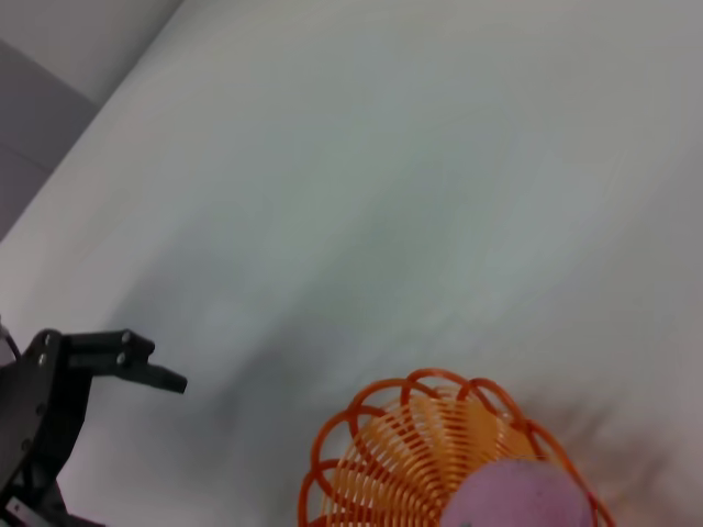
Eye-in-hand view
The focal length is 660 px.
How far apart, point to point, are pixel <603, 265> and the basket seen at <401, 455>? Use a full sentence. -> The Euclidean distance from pixel <603, 265> to the basket seen at <401, 455> measures 0.123 m.
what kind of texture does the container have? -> woven, with a looped rim
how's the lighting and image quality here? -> the light is soft and a bit dim, with blurry shadows on the surface and a slightly soft, low-quality look overall.
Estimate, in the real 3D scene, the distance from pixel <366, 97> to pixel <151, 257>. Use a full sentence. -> The vector from pixel <366, 97> to pixel <151, 257> has a length of 0.206 m.
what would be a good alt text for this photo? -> a robot gripper near an orange basket holding a rounded pink object on a pale surface.
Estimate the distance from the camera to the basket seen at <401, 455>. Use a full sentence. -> In this image, the depth of the basket seen at <401, 455> is roughly 0.282 m.
